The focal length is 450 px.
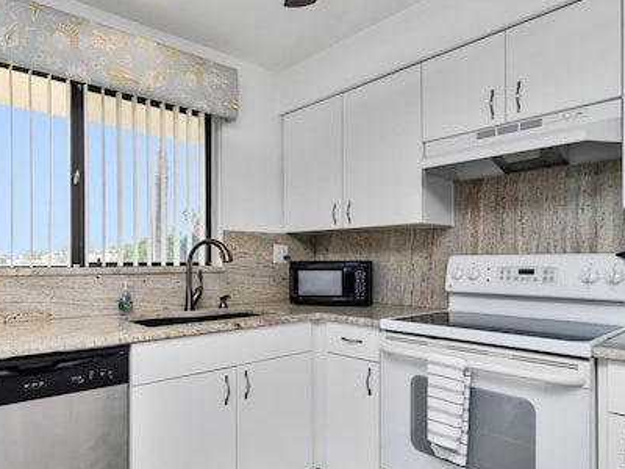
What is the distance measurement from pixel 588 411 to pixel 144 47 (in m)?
2.51

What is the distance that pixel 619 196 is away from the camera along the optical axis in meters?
2.01

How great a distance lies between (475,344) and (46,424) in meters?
1.56

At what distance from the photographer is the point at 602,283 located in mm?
1887

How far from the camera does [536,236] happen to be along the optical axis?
7.33 feet

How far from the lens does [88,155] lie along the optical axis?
2254mm

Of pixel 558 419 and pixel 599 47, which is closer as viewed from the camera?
pixel 558 419

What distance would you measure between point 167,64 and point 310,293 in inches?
60.0

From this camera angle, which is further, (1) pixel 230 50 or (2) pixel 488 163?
(1) pixel 230 50

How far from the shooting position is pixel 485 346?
167 centimetres

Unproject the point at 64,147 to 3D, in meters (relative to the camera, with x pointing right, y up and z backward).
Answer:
(-1.24, 0.43, -2.18)

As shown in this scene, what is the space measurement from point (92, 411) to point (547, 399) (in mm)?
1583

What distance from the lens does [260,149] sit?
3.03m

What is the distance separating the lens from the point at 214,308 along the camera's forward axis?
2603 millimetres

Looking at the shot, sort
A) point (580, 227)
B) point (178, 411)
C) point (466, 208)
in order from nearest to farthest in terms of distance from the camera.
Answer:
point (178, 411) < point (580, 227) < point (466, 208)

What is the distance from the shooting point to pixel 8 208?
6.44ft

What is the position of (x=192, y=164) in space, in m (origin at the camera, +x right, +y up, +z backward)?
(-0.74, 0.42, -2.73)

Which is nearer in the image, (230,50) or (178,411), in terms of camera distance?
(178,411)

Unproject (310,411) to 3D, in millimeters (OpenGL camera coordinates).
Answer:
(-18, -928, -2269)

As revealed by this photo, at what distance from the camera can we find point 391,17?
2.47 m

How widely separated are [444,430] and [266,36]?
2.24 meters

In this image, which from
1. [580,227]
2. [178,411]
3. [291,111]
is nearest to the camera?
[178,411]

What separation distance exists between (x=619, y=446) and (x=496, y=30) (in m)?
1.68
